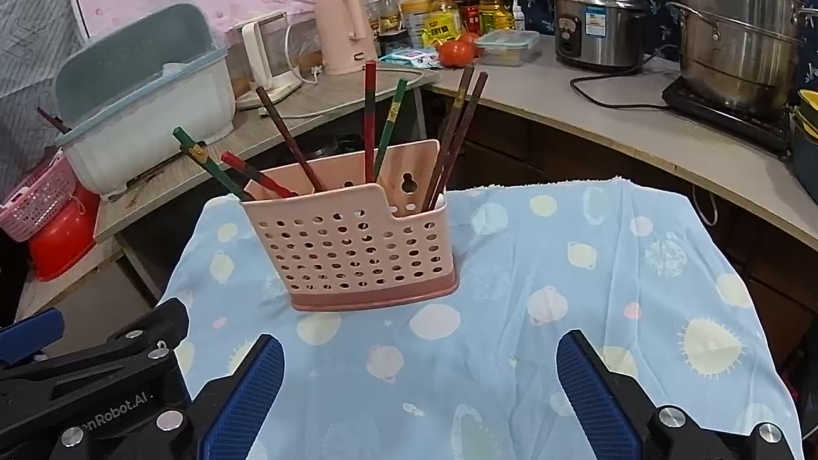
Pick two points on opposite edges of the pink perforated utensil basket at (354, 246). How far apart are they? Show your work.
Real size: about 15.8 cm
Opposite edges: (337, 156), (362, 308)
Size in the image = sqrt((362 - 337)^2 + (308 - 156)^2) = 154 px
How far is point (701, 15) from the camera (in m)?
0.455
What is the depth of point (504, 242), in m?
0.434
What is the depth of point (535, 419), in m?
0.275
